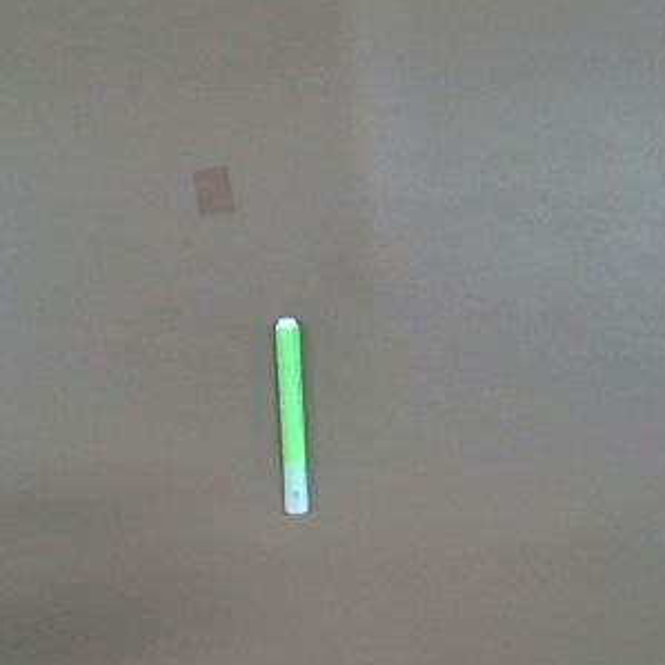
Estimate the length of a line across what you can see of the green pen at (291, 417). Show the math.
Real span: about 13.2 cm
Opposite edges: (287, 318), (296, 512)
Span in pixels = sqrt((296 - 287)^2 + (512 - 318)^2) = 194 px
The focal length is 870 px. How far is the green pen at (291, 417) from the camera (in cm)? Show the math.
Depth = focal length * real span / span in pixels = 870 * 13.2 / 194 = 59.2 cm
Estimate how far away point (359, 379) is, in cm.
58.7
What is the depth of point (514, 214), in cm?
57.2
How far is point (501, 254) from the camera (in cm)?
57.5
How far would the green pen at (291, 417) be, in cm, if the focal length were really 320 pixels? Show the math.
Depth = focal length * real span / span in pixels = 320 * 13.2 / 194 = 21.8 cm
